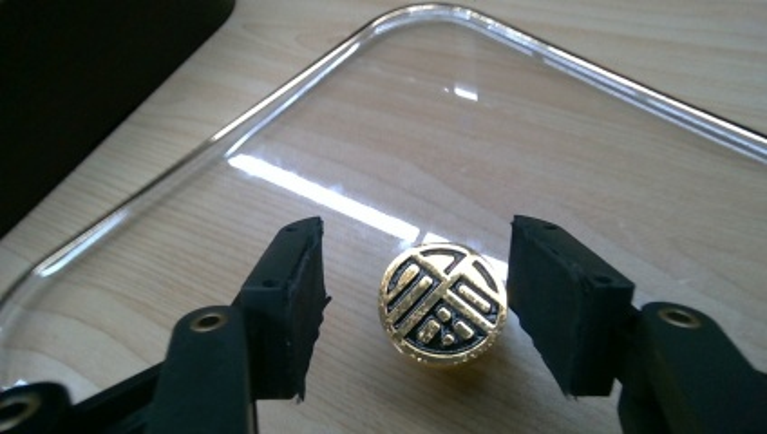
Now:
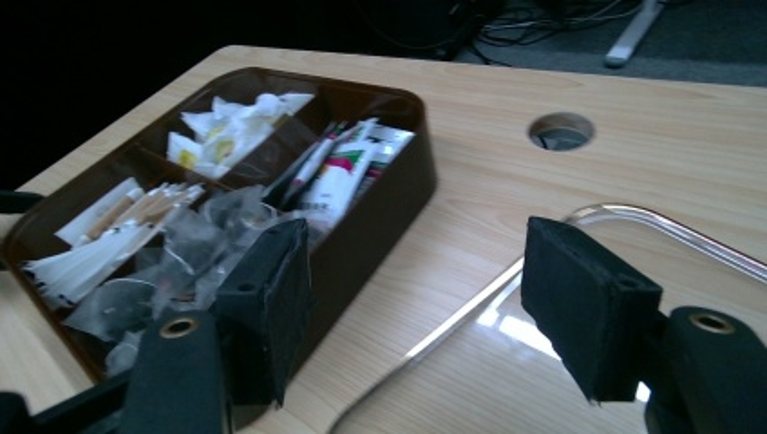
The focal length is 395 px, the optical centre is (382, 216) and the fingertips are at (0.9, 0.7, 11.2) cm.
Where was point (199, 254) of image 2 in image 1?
out of view
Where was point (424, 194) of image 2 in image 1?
[211, 19]
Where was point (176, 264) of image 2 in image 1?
out of view
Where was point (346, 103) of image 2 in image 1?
out of view
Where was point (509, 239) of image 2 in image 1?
[302, 59]
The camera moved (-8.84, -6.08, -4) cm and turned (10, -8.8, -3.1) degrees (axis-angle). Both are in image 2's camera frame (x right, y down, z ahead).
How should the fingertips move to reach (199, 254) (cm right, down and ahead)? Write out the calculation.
In image 1: out of view, so can't triangulate
Depth by eye: about 24.3 cm
Right of the camera: about -11.4 cm
Down from the camera: about 2.4 cm
Offset = (right, down, depth) - fingertips = (-11.4, 2.4, 24.3) - (0.9, 0.7, 11.2) = (-12.3, 1.7, 13.1) cm
Would closing now pinch that exact spot? no
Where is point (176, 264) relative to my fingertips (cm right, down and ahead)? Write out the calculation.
In image 1: out of view, so can't triangulate
Depth by eye: about 24.1 cm
Right of the camera = (x - centre x) * depth / focal length = (176 - 382) * 24.1 / 395 = -12.6 cm
Down from the camera = (y - centre y) * depth / focal length = (264 - 216) * 24.1 / 395 = 2.9 cm
Offset = (right, down, depth) - fingertips = (-12.6, 2.9, 24.1) - (0.9, 0.7, 11.2) = (-13.5, 2.2, 12.9) cm
Would closing now pinch that exact spot? no
